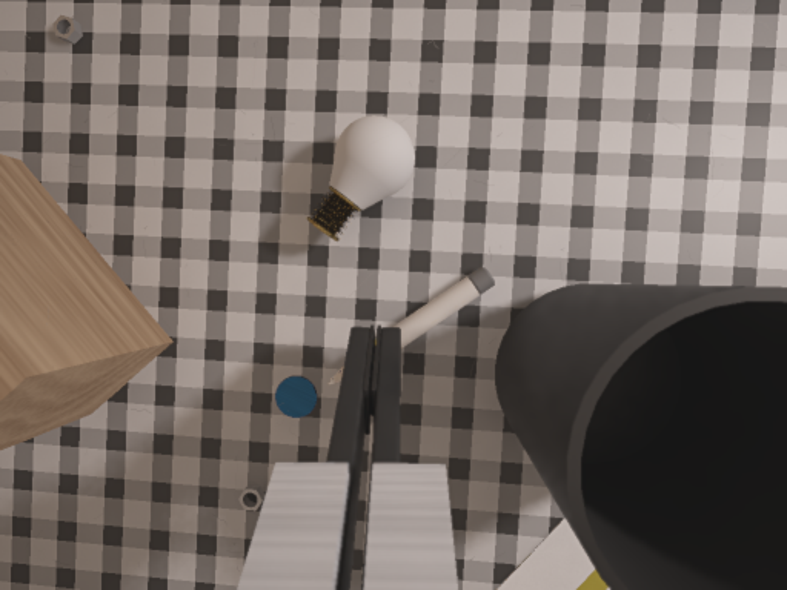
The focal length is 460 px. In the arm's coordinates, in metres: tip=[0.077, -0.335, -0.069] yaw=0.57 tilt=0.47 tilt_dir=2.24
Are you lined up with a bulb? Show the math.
Bulb: at (365, 171)
Going straight down, the gripper lands at: (381, 339)
Error right in the picture ≈ -0.005 m
Error up in the picture ≈ 0.068 m
Picture right, in the arm's axes = (cos(yaw), sin(yaw)) = (cos(0.57), sin(0.57)) = (0.842, 0.540)
Picture up, in the arm's axes = (-sin(yaw), cos(yaw)) = (-0.540, 0.842)
Move = error right × picture right + error up × picture up = -0.005 × (0.842, 0.540) + 0.068 × (-0.540, 0.842) = (-0.041, 0.055) m
Target = tip + move = (0.077, -0.335) + (-0.041, 0.055) = (0.036, -0.280) m
Distance to move = √((-0.041)² + 0.055²) = 0.069 m
Lined up (within 0.02 m)? 0.069 ≥ 0.02, so no
